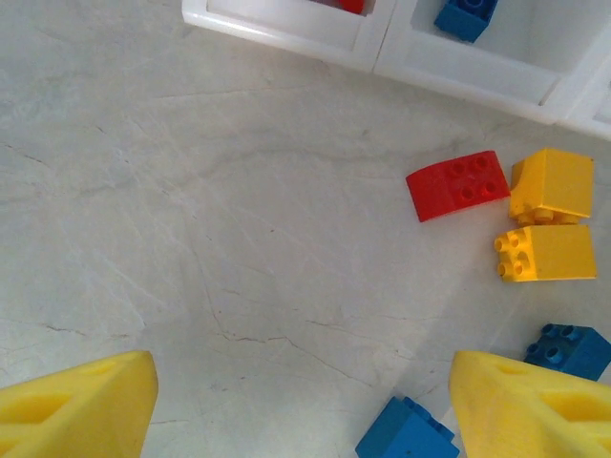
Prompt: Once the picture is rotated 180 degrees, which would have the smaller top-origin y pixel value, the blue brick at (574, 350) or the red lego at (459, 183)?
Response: The blue brick.

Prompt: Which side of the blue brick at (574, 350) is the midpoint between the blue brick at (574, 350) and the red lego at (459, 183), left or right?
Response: Left.

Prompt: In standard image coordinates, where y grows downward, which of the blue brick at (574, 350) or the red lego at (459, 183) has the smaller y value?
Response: The red lego.

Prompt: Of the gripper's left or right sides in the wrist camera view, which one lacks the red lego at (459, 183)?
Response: Left.

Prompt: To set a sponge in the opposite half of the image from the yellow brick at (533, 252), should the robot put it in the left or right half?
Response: Left.

